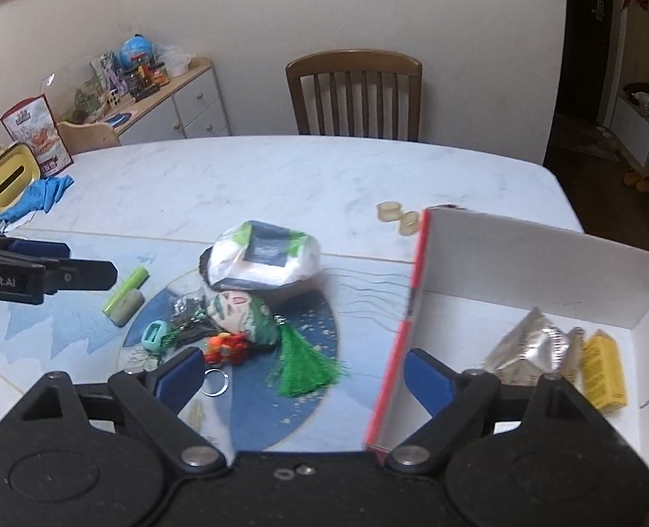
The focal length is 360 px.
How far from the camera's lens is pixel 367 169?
0.557 meters

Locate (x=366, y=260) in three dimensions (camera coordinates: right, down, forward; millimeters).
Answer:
(50, -4, 421)

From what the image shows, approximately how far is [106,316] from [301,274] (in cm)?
25.8

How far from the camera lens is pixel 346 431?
0.284 m

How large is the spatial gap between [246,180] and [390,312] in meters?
0.341

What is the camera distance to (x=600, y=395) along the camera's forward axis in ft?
0.780

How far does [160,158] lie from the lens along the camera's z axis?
689 mm

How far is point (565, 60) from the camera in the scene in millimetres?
1960

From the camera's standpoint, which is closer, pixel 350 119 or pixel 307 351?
pixel 307 351

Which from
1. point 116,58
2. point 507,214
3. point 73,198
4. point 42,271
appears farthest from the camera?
point 116,58

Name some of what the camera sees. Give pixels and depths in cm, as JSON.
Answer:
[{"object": "white pack", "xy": [267, 254], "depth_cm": 35.7}]

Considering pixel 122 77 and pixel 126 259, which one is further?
pixel 122 77

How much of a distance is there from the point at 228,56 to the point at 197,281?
1.124m

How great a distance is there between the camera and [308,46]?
110.5cm

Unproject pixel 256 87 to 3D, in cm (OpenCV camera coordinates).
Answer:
(-25.8, -68.8, 126.1)

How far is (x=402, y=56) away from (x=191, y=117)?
0.750m

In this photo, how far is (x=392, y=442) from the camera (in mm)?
268

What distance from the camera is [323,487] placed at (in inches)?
1.93
